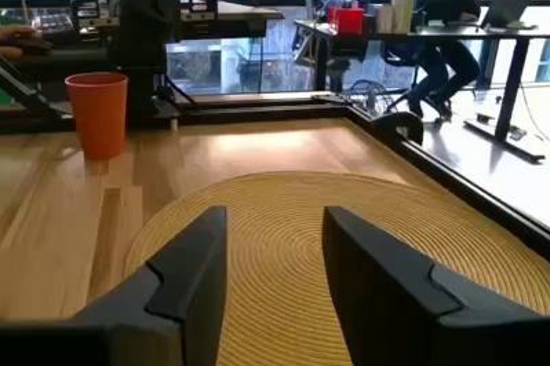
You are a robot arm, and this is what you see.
**So is the round placemat at (283, 354) left of the fingers, or right of them?**
right

**Q: Based on the wrist camera image, which vertical direction must the end effector shift to point directly at the round placemat at (283, 354)?**
down

**How far does the arm still need to advance before the fingertips are even with the round placemat at (283, 354)?**
about 13.2 centimetres

